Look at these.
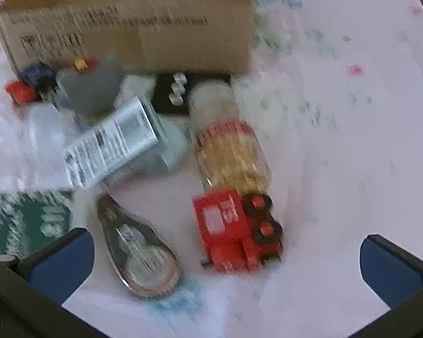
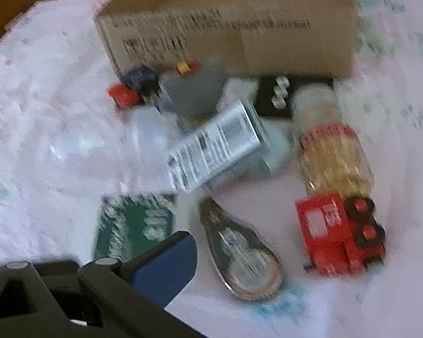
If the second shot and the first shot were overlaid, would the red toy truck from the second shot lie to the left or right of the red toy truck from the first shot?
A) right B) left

A

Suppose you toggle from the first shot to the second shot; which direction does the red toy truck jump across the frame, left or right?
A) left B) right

B

